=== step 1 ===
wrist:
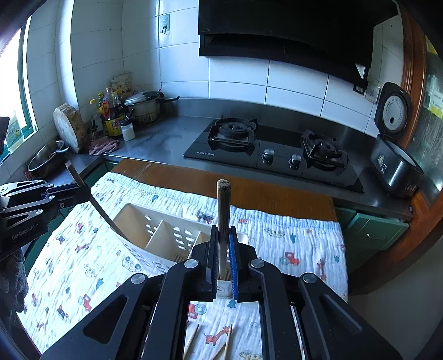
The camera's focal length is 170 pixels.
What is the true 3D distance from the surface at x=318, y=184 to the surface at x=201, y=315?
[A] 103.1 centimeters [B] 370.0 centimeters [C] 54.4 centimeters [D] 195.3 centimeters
C

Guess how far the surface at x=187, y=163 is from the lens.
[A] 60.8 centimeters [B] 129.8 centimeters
A

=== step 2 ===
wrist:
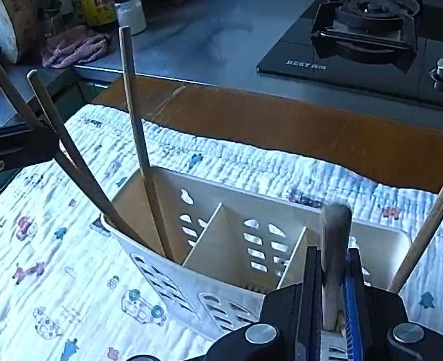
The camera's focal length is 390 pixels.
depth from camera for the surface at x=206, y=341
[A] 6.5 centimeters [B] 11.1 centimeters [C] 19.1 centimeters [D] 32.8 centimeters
D

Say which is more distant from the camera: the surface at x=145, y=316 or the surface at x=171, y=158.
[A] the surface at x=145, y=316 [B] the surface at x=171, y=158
B

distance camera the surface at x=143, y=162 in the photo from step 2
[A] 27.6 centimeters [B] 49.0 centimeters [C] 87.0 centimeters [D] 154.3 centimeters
A

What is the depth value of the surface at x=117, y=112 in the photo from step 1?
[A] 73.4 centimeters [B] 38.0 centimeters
A

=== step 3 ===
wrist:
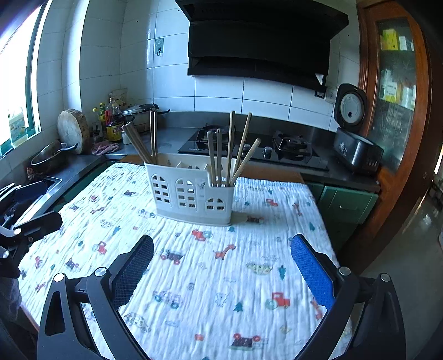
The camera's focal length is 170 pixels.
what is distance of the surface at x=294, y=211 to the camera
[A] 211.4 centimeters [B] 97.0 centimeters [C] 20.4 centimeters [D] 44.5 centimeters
D

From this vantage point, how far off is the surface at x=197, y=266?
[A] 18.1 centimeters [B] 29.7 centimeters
B

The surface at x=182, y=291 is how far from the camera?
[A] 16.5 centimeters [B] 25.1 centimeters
B

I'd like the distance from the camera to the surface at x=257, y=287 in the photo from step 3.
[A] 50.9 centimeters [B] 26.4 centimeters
B

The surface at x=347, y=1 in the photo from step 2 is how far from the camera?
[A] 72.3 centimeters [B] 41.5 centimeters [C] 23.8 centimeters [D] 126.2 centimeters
A

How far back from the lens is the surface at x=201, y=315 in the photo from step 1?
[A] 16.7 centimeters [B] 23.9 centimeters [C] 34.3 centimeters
B

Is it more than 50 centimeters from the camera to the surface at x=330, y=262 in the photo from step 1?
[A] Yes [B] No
B

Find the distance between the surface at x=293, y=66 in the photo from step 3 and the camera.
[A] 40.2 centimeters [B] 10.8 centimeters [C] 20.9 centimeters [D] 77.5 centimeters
D

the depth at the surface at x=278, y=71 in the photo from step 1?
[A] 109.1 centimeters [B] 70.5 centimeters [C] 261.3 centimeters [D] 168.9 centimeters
B

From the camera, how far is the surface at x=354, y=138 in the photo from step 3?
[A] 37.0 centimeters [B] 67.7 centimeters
B

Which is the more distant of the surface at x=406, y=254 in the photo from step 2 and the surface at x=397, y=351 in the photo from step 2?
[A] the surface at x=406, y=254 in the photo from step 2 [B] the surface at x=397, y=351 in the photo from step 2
A

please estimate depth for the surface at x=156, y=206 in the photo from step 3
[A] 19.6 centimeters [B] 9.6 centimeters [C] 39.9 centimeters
C

